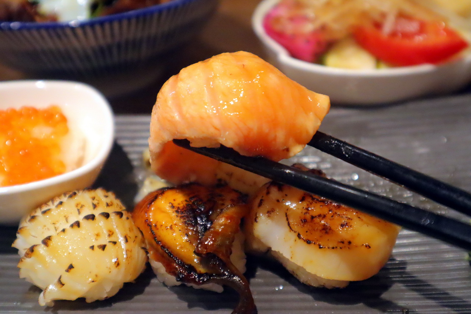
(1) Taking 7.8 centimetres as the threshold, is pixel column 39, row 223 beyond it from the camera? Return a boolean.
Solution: True
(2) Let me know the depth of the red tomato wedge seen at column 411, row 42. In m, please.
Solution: 0.258 metres.
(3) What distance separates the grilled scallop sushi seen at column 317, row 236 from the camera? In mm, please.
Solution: 153 millimetres.
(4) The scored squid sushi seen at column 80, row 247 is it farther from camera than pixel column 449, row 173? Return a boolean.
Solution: False
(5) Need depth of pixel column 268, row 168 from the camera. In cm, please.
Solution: 14.9 centimetres.
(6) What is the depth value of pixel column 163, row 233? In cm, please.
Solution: 15.8 centimetres.
